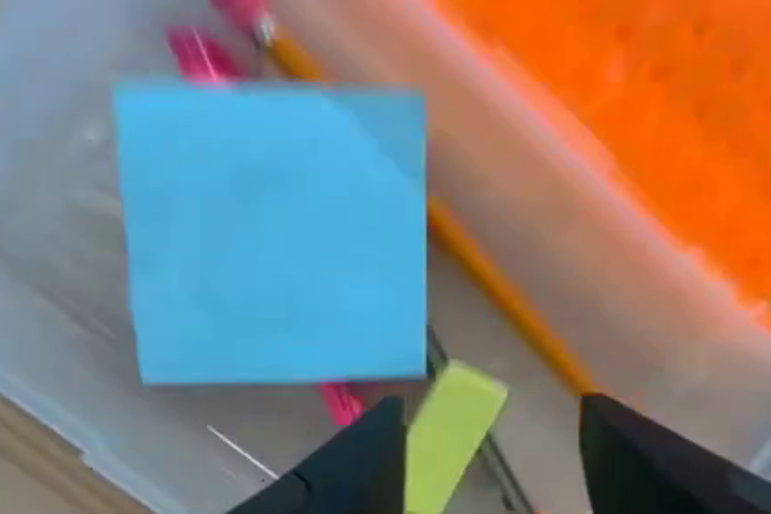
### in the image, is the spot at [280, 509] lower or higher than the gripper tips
Lower

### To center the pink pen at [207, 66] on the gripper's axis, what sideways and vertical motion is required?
Left 7.7 centimetres, up 6.6 centimetres

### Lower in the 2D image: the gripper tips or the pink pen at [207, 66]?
The gripper tips

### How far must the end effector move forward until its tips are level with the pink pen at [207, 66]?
Roughly 7.8 centimetres

